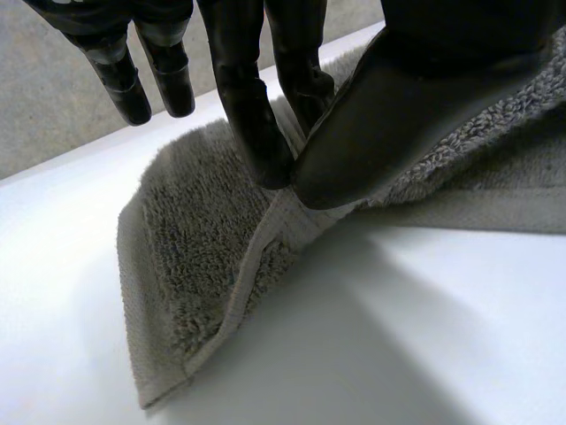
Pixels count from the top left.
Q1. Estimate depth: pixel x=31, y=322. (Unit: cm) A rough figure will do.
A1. approximately 24 centimeters

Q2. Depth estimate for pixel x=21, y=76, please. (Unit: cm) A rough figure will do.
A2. approximately 51 centimeters

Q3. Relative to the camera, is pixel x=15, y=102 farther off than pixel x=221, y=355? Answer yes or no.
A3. yes

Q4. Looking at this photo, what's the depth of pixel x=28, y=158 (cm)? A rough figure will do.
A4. approximately 55 centimeters

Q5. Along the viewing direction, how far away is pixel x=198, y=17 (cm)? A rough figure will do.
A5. approximately 57 centimeters

